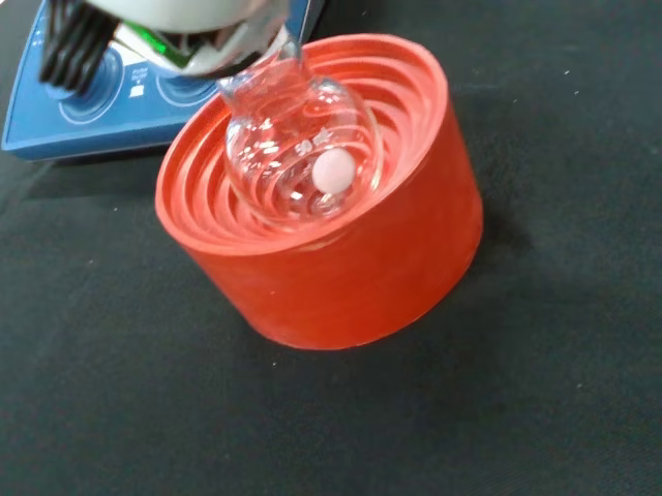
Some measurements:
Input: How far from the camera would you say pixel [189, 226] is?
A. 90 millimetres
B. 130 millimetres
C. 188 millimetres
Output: C.
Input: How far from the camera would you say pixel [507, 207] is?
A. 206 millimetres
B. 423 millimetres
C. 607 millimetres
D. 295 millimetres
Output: A.
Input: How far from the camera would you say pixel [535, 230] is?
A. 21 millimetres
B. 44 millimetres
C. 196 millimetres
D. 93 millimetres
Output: C.
